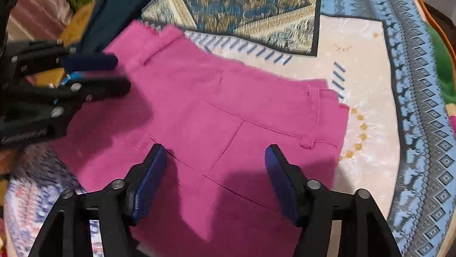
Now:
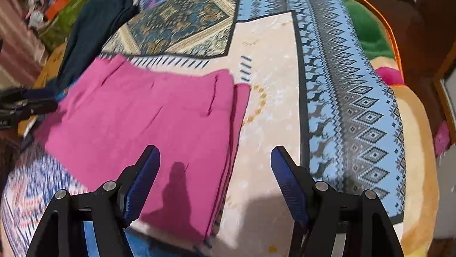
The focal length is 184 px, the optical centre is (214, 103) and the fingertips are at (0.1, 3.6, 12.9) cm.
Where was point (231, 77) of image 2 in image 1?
[335, 95]
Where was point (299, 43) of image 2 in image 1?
[392, 64]
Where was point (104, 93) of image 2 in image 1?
[150, 80]
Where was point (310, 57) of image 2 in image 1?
[403, 87]
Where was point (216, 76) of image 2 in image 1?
[319, 91]
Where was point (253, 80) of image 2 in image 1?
[348, 99]
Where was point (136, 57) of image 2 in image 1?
[190, 31]
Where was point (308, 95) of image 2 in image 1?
[406, 139]
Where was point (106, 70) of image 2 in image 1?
[151, 44]
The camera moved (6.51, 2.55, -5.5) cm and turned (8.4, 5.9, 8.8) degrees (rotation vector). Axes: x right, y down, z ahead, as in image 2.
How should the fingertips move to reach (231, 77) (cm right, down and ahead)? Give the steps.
Match in image 1: (335, 95)
Lens distortion: too large to triangulate
Depth ~ 19.0 cm
Right of the camera = (x - centre x) * depth / focal length = (231 - 214) * 19.0 / 184 = 1.8 cm
Down from the camera = (y - centre y) * depth / focal length = (77 - 103) * 19.0 / 184 = -2.7 cm
Offset = (right, down, depth) - fingertips = (1.8, -2.7, 19.0) - (0.1, 3.6, 12.9) = (1.7, -6.3, 6.1) cm
Between the fingers? no
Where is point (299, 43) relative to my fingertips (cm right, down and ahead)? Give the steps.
Match in image 1: (392, 64)
Lens distortion: too large to triangulate
Depth ~ 20.5 cm
Right of the camera ~ 10.7 cm
Down from the camera ~ -7.5 cm
Offset = (right, down, depth) - fingertips = (10.7, -7.5, 20.5) - (0.1, 3.6, 12.9) = (10.6, -11.1, 7.6) cm
Between the fingers? no
